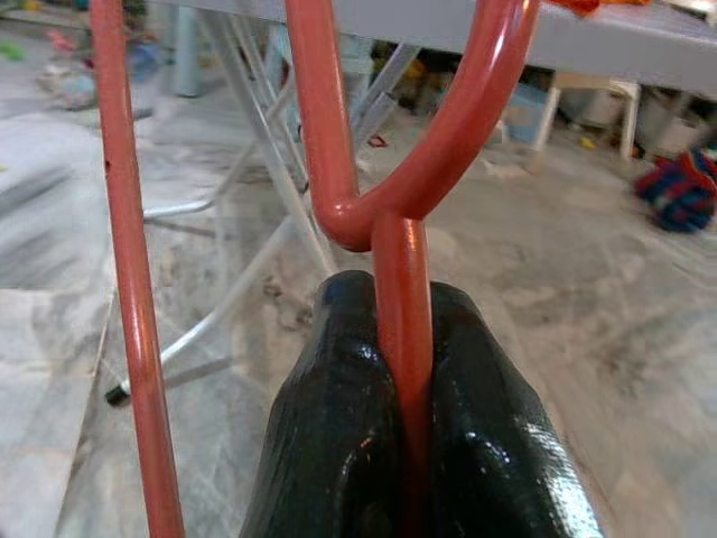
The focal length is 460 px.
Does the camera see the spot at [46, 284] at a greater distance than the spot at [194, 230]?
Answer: No.
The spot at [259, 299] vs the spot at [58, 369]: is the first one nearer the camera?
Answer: No.
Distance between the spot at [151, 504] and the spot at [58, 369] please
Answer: Somewhere around 0.85 meters.
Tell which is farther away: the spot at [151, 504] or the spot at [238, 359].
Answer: Probably the spot at [238, 359].
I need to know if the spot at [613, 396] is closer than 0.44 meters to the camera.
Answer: No.
